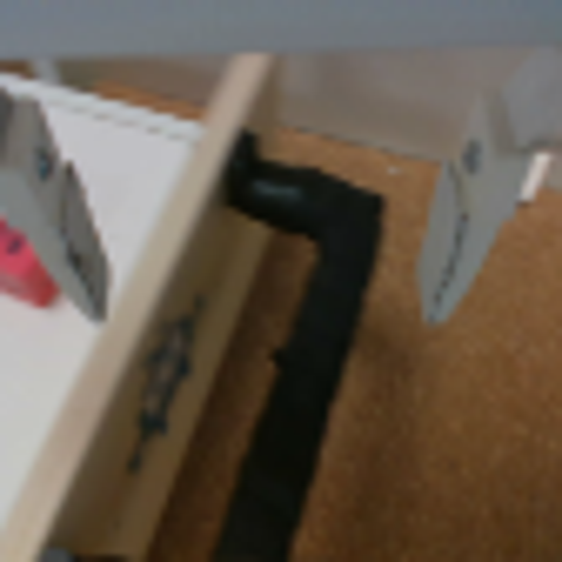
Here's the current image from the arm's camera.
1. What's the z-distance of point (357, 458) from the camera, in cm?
42.2 cm or so.
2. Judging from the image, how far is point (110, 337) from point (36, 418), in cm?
Straight line: 8.6 cm.
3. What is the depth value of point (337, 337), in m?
0.289 m, roughly.
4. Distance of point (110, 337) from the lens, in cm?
I'd estimate 27.2 cm.
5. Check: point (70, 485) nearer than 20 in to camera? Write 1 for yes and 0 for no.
1
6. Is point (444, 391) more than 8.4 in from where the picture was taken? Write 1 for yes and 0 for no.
1
